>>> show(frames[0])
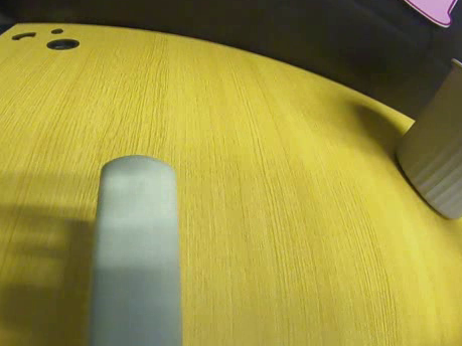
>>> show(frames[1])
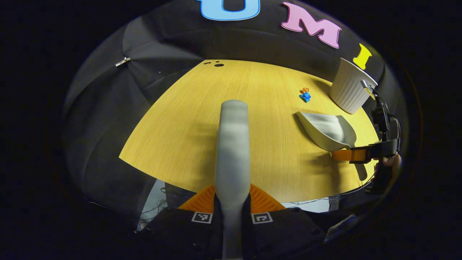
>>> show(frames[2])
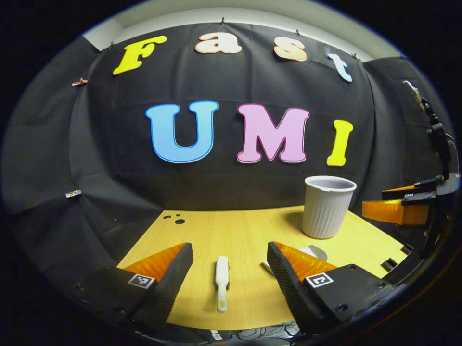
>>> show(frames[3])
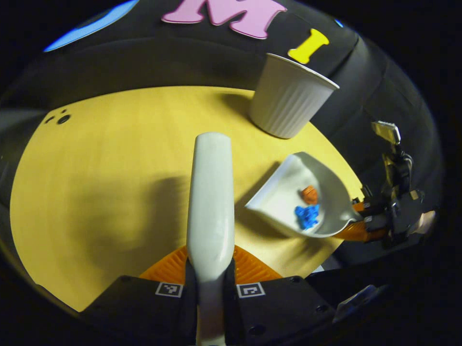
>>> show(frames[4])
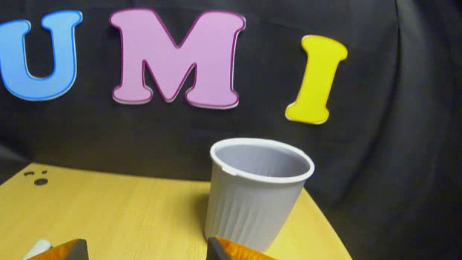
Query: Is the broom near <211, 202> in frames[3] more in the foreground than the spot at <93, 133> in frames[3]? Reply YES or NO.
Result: YES
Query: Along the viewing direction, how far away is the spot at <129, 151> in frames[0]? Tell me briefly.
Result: Maybe 12.7 inches.
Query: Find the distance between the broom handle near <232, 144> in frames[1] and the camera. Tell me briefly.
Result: Roughly 4.7 inches from the viewpoint.
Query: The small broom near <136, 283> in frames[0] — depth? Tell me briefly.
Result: Approximately 4.2 inches.
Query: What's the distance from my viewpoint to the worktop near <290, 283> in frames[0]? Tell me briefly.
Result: Looks like 11.1 inches.
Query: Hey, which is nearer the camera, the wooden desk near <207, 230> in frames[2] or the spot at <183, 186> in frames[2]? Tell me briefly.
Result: I'd say the wooden desk near <207, 230> in frames[2].
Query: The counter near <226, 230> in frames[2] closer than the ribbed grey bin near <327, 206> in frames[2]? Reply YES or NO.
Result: NO
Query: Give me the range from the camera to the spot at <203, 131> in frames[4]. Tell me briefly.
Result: About 27.1 inches.
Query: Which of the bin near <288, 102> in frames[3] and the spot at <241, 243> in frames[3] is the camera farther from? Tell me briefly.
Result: the bin near <288, 102> in frames[3]
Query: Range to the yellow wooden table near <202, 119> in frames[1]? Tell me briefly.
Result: Close to 11.6 inches.
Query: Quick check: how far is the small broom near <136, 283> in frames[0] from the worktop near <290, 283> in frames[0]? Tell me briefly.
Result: I'd say 8.2 inches.
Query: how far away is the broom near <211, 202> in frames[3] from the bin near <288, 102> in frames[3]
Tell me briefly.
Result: They're about 11.9 inches apart.
